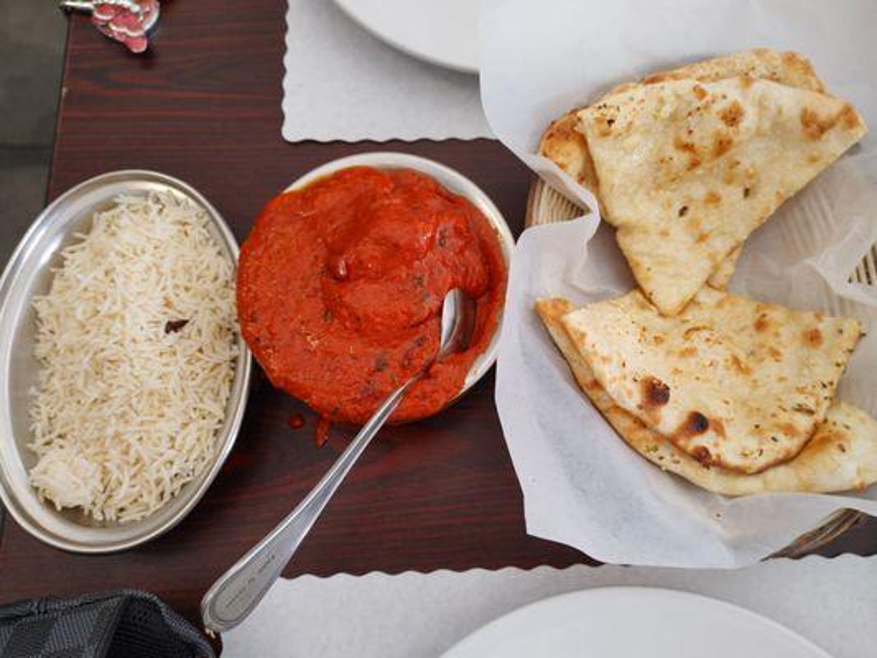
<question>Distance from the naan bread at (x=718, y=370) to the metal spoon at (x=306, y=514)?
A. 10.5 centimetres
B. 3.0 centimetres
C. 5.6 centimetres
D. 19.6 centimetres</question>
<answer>D</answer>
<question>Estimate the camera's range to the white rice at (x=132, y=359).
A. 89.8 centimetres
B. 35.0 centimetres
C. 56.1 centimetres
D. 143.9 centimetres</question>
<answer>C</answer>
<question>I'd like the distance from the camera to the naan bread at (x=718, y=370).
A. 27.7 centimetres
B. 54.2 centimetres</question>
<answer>B</answer>
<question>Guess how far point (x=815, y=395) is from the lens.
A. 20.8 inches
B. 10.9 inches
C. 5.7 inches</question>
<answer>A</answer>
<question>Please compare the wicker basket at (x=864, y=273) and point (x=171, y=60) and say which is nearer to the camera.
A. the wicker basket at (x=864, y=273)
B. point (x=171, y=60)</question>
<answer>A</answer>
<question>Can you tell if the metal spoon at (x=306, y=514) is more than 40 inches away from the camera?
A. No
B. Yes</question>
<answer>A</answer>
